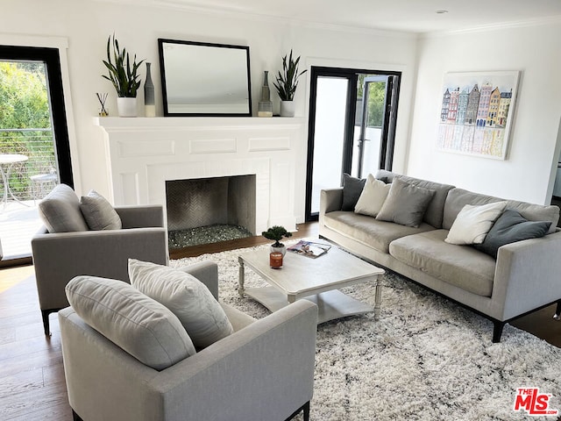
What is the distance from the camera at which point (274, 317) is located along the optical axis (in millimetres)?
1768

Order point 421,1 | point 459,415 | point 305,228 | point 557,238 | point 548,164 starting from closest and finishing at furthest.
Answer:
point 459,415, point 557,238, point 421,1, point 548,164, point 305,228

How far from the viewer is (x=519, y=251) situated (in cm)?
265

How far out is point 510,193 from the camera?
481cm

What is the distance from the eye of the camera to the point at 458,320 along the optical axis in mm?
3072

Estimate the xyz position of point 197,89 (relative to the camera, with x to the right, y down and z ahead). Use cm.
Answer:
(-85, -125, 435)

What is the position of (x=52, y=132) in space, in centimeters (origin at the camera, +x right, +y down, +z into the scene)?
(-210, -71, 389)

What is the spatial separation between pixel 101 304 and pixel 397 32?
17.2 feet

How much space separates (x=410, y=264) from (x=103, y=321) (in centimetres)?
247

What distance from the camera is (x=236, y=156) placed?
4.57 meters

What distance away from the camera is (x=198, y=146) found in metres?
4.33

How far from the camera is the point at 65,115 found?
3855 mm

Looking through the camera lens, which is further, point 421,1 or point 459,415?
point 421,1

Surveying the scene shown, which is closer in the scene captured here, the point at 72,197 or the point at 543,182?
the point at 72,197

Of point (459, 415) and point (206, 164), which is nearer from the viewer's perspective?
point (459, 415)

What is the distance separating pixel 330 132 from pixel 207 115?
181 centimetres

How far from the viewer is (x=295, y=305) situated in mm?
1873

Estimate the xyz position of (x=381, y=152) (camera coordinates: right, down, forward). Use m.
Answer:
(1.44, -0.83, 6.01)

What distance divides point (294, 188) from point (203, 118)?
1416 mm

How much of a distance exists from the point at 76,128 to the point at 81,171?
1.31 ft

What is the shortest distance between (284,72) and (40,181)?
109 inches

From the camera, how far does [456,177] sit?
542cm

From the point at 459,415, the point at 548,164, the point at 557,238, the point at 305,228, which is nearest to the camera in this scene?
the point at 459,415
